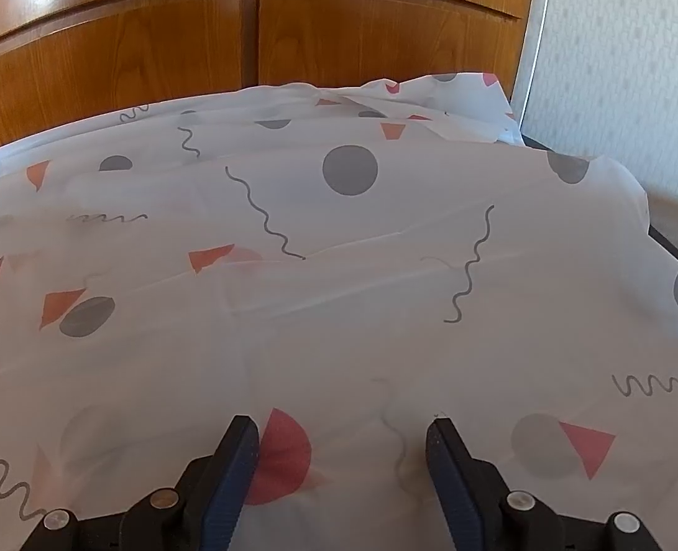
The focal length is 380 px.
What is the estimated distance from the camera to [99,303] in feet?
0.515

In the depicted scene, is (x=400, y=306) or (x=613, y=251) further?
(x=613, y=251)

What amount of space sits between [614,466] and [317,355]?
12.7 centimetres

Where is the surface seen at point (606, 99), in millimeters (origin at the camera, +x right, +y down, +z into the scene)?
(333, -236, 360)

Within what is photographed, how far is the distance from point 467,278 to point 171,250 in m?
0.154

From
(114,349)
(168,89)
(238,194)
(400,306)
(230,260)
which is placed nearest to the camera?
(114,349)

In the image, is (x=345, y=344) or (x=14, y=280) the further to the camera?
(x=14, y=280)

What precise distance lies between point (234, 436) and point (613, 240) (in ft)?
0.751

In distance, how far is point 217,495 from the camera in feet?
0.239

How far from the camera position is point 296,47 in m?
0.381

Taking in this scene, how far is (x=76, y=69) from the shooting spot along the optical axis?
0.980 ft

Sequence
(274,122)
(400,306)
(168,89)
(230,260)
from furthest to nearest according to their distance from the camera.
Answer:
(168,89)
(274,122)
(230,260)
(400,306)

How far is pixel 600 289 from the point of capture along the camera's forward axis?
0.184 m

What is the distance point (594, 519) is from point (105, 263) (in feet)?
0.826

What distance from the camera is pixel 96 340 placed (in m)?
0.139

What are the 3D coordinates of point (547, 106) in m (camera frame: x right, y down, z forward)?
(0.297, -0.253, 0.455)

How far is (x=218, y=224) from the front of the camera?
8.35 inches

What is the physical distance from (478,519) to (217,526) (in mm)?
57

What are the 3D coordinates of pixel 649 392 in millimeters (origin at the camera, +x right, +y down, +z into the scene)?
(150, 51, 132)

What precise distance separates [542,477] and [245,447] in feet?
0.324

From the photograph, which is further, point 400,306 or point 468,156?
point 468,156

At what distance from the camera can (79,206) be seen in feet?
0.753

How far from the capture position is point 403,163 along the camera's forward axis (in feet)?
0.679
